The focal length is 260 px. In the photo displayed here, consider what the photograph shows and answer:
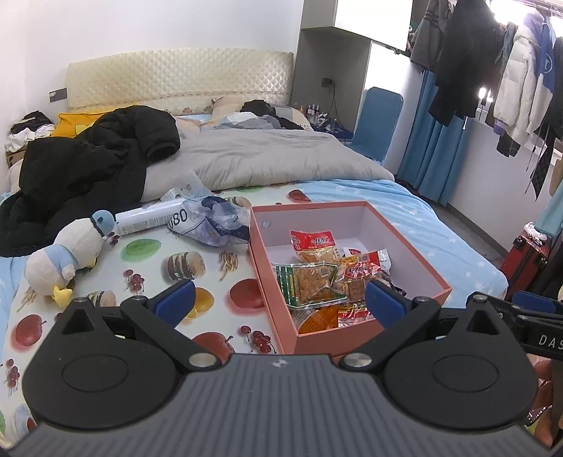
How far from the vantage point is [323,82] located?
6.820ft

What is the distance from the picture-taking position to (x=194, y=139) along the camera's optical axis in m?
0.980

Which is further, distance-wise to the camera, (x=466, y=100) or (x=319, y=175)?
(x=466, y=100)

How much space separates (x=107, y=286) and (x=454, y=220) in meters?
2.537

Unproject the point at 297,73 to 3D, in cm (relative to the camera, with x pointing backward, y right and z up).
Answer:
(-196.4, 13.4, 124.0)

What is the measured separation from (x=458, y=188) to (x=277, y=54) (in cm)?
200.3

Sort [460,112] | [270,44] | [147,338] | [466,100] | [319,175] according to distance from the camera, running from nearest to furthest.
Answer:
[147,338] < [319,175] < [466,100] < [460,112] < [270,44]

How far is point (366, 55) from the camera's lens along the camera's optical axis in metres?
1.662

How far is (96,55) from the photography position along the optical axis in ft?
4.259

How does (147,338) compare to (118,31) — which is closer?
(147,338)

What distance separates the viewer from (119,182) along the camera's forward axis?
0.676 meters

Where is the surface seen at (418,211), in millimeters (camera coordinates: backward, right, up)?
(-908, 524, 36)

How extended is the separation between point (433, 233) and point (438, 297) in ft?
1.574

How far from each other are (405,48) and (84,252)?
2.406m

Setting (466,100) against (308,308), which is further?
(466,100)

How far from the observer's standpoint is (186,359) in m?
0.059

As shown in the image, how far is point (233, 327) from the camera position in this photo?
445mm

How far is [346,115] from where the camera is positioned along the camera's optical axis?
6.673 feet

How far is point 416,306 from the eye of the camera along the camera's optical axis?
0.090 meters

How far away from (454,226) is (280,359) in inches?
96.38

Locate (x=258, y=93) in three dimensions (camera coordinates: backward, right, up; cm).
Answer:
(-192.3, -18.4, 102.0)

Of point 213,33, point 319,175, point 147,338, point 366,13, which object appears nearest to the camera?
point 147,338

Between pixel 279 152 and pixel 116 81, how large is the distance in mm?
1454
